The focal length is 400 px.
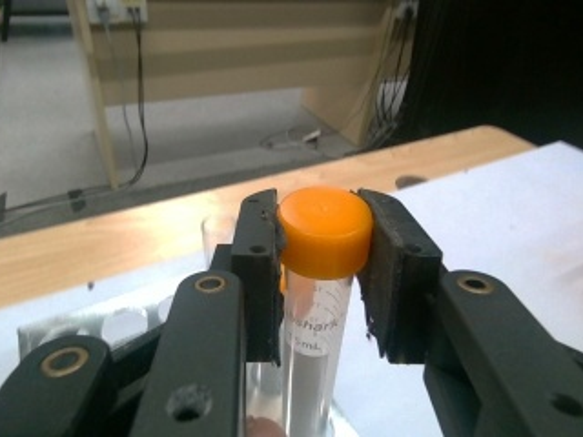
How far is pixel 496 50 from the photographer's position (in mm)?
1243

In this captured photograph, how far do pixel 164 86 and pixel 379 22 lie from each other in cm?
92.2

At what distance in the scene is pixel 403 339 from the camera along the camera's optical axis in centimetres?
8.2

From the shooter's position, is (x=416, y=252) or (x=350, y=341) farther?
(x=350, y=341)

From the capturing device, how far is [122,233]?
0.34 meters

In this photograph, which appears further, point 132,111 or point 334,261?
point 132,111

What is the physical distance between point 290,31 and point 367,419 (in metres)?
1.53

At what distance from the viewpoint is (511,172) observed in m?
0.46

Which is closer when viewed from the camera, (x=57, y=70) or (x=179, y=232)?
(x=179, y=232)

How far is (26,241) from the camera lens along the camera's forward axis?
32.6 cm

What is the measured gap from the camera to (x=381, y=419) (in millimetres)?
218

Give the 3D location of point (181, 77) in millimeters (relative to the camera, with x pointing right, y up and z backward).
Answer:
(-398, 508, -1406)

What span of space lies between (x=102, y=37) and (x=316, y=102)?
3.984ft

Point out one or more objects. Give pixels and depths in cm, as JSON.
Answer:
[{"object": "orange-capped tube", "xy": [323, 239], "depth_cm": 8.8}]

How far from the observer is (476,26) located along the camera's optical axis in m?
1.27

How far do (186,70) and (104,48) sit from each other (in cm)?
27.8

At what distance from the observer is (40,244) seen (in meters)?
0.32

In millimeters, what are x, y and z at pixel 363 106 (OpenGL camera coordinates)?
(334, 524, -1861)
